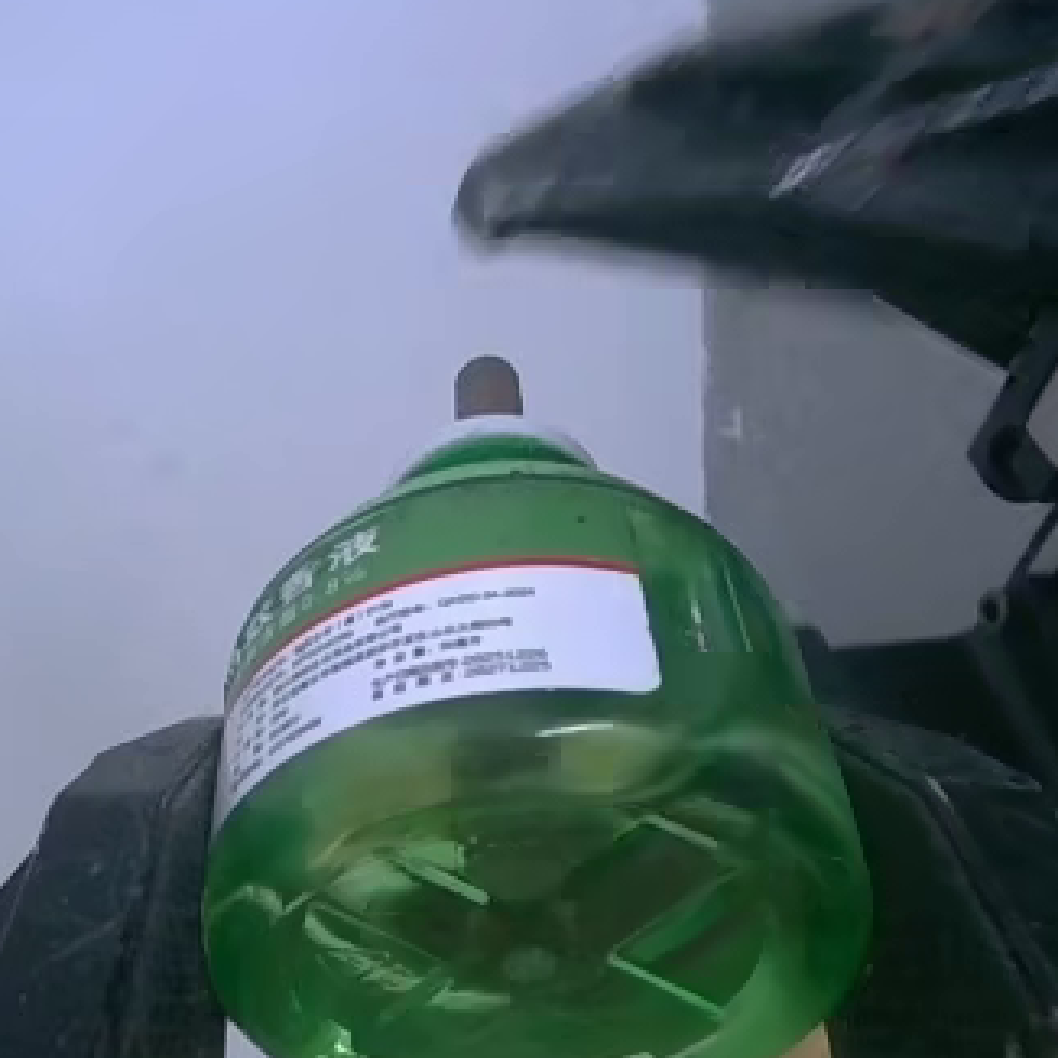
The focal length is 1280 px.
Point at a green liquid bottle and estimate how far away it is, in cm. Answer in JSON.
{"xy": [530, 816], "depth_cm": 7.0}
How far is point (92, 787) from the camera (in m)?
0.081
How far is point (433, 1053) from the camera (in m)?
0.084
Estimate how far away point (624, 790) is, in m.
0.069
